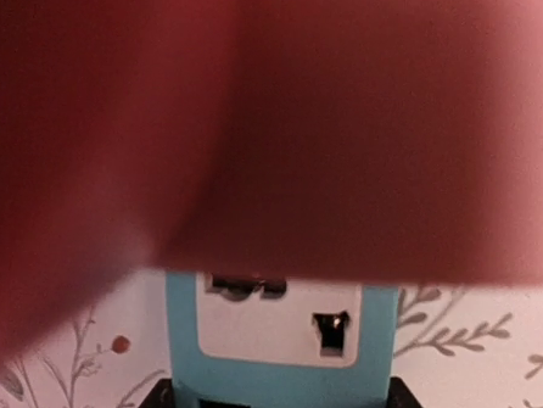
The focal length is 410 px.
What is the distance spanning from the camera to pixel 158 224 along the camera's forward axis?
116 millimetres

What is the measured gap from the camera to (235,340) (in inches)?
3.34

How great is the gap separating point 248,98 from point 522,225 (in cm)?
8.2

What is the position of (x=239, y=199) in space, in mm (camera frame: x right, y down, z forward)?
(-9, -1, 110)

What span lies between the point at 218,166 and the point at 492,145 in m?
0.073

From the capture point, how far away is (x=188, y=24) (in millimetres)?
109

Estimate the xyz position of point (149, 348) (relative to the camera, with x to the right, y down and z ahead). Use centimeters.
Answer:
(-3.9, 4.6, 12.4)

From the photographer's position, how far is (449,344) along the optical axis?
0.347ft

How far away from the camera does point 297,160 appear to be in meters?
0.106

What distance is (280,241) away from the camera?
109 mm

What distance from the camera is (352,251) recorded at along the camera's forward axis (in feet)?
0.347

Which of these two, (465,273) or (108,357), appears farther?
(108,357)

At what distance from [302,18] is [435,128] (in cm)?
4.5

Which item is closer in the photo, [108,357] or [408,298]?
[408,298]

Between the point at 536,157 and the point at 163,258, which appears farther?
the point at 163,258

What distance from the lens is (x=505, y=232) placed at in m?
0.100

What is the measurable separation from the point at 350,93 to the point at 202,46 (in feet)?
0.140

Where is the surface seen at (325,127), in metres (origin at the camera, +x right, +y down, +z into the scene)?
(0.014, -0.019, 0.104)

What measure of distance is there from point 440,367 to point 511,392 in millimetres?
27

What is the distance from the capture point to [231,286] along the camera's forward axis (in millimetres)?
85

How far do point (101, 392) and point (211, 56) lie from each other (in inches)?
4.67
